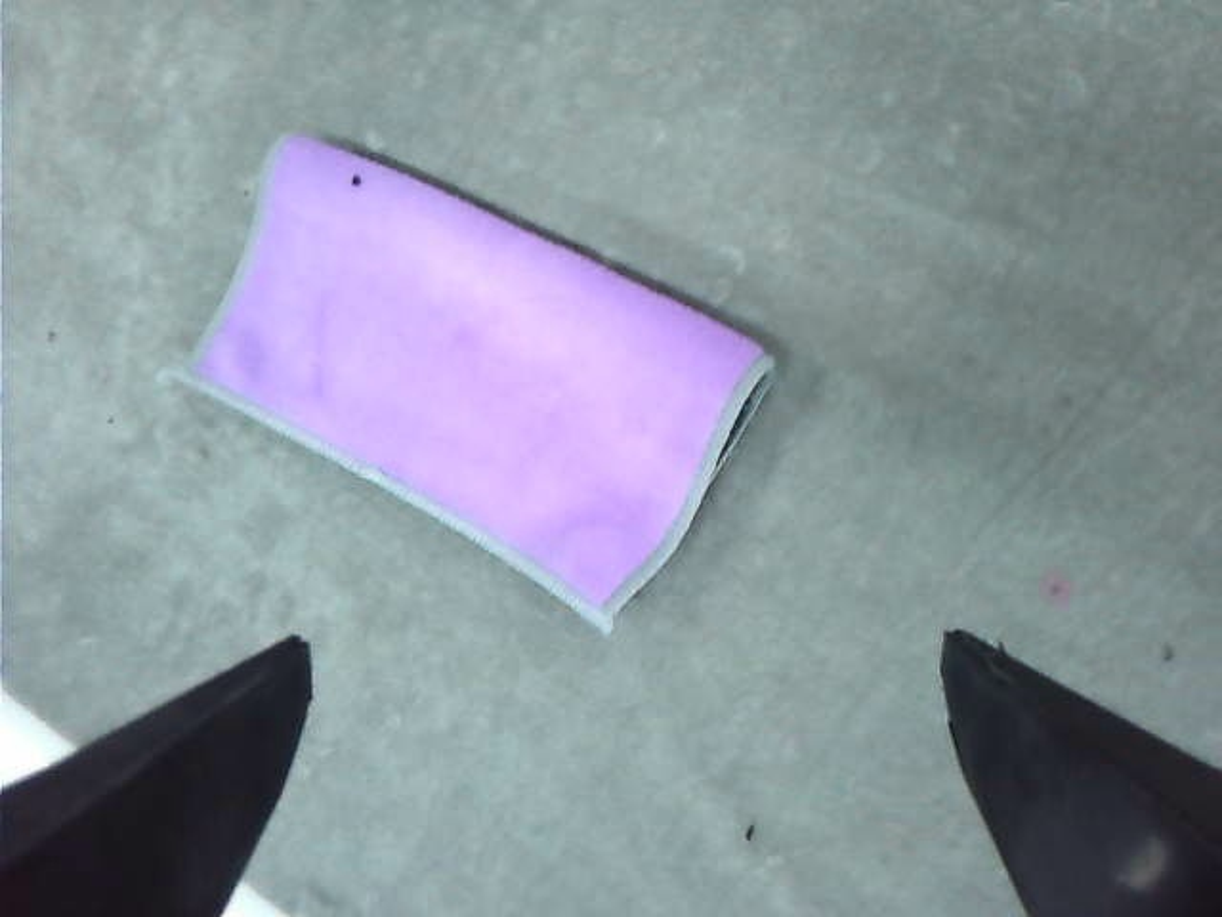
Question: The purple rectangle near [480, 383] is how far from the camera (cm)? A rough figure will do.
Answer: Approximately 35 cm

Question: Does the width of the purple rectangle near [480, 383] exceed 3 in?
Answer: Yep

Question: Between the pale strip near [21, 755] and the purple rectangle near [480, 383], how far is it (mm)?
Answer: Approximately 274 mm

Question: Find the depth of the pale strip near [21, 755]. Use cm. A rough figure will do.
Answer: Approximately 39 cm

